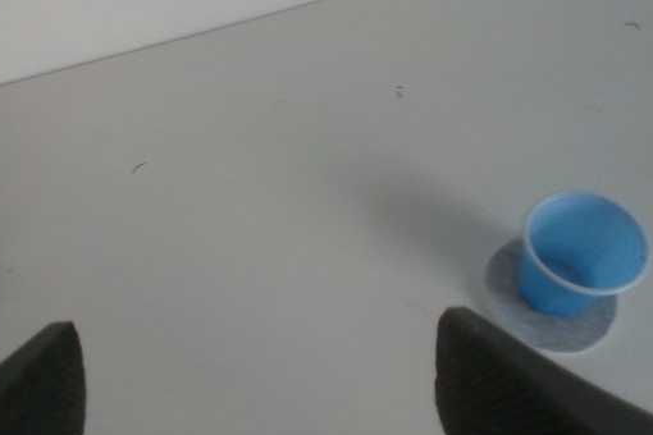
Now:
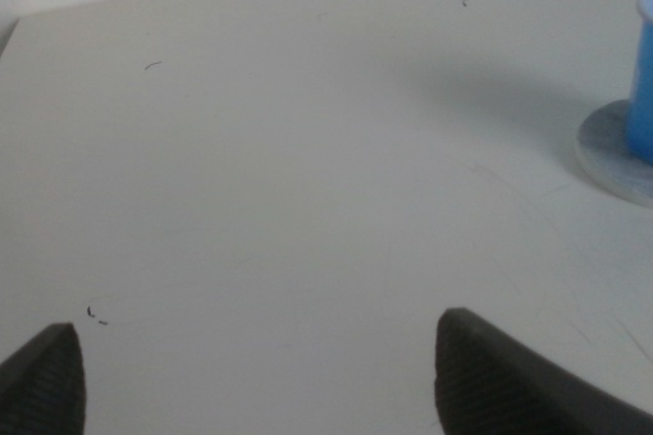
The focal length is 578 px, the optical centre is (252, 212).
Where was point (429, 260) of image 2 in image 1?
[380, 404]
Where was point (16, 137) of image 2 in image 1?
[39, 264]
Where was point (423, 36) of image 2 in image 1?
[369, 138]
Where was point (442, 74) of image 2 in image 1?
[386, 193]
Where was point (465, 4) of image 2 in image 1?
[404, 92]
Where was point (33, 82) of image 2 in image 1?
[34, 189]
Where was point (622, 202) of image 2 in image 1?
hidden
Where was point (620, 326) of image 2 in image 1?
out of view
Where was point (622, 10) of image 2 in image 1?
[533, 109]
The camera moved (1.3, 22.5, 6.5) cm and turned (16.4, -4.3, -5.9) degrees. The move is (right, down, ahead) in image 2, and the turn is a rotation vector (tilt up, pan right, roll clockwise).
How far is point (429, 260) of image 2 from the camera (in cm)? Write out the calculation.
Same point in image 1: (380, 404)
Lens distortion: small
Without the rotation = (380, 404) rotated by (-16.4, 4.3, 5.9) degrees = (417, 638)
Shift in y = 638 - 260 = 378 px
Pixels from centre = 638 - 212 = 426 px
Depth = (focal length * move down - pixels from centre * move ahead) / shift = (578 * 22.5 - 426 * 6.5) / 378 = (13005 - 2769) / 378 = 10236 / 378 = 27.1 cm
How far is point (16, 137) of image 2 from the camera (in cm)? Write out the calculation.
Same point in image 1: (39, 264)
Lens distortion: small
Without the rotation = (39, 264) rotated by (-16.4, 4.3, 5.9) degrees = (62, 415)
Shift in y = 415 - 137 = 278 px
Pixels from centre = 415 - 212 = 203 px
Depth = (focal length * move down - pixels from centre * move ahead) / shift = (578 * 22.5 - 203 * 6.5) / 278 = (13005 - 1319.5) / 278 = 11685.5 / 278 = 42.0 cm
